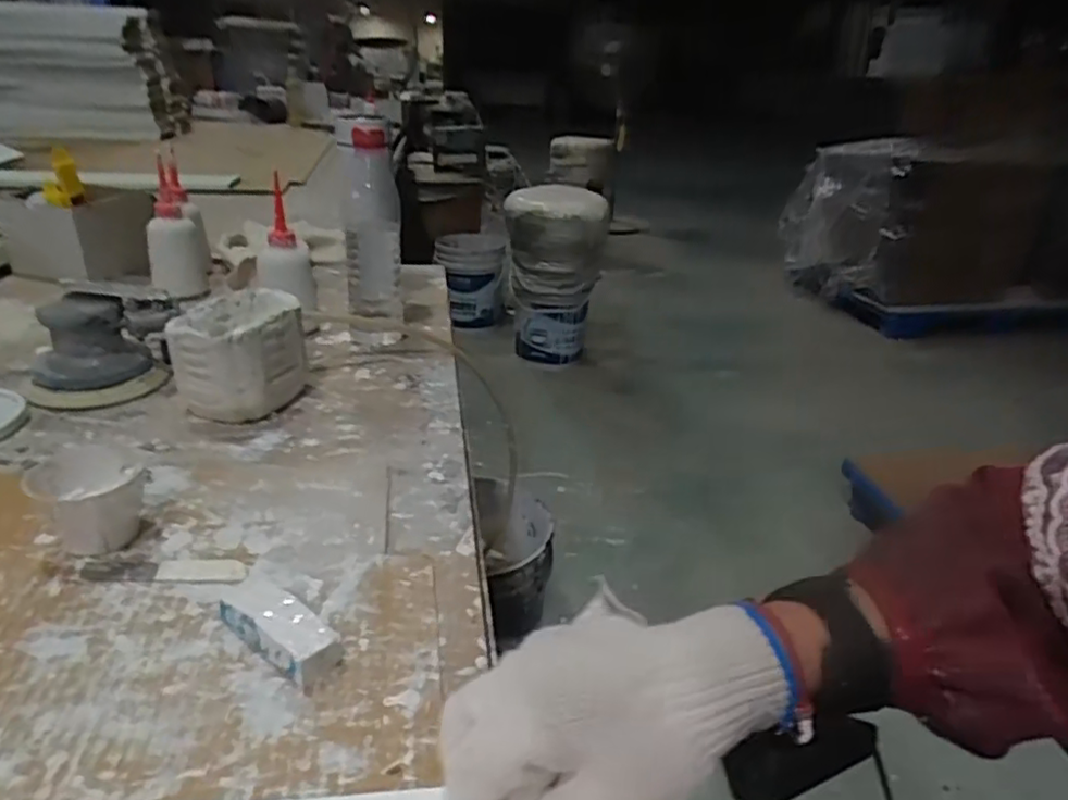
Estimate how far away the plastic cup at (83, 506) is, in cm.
45.0
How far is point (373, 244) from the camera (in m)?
0.72
